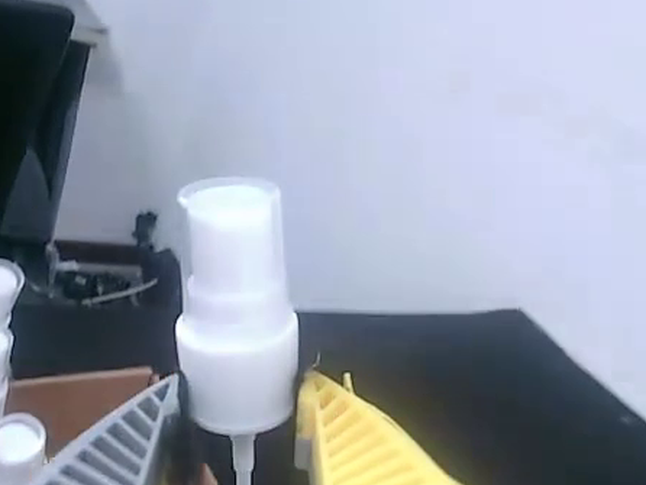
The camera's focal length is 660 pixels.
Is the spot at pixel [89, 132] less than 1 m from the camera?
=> no
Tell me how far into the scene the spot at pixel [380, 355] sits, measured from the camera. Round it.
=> about 64 cm
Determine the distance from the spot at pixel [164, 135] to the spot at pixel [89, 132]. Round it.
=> about 21 cm
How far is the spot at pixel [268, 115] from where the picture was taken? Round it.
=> about 133 cm
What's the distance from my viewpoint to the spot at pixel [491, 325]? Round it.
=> about 80 cm
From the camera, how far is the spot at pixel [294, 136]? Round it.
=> about 126 cm
